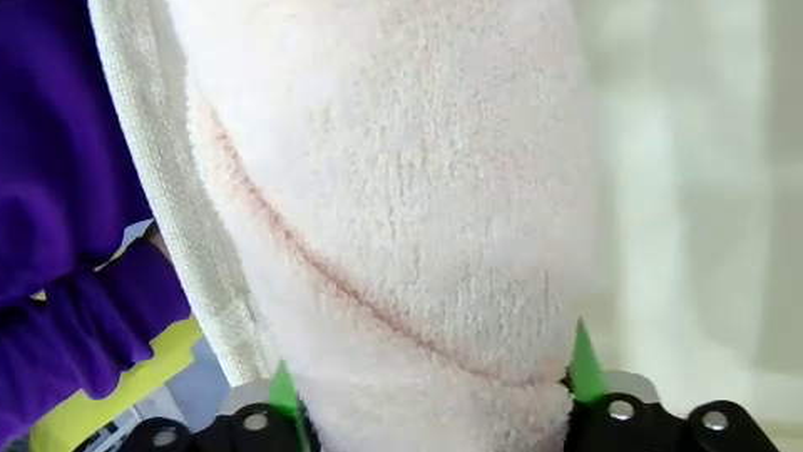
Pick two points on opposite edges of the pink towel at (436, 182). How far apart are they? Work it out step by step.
True span ~ 6.1 cm
Opposite edges: (225, 227), (594, 149)
Span in pixels = sqrt((594 - 225)**2 + (227 - 149)**2) = 377 px
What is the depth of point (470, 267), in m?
0.092
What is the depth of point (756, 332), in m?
0.223
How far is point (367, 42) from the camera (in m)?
0.079
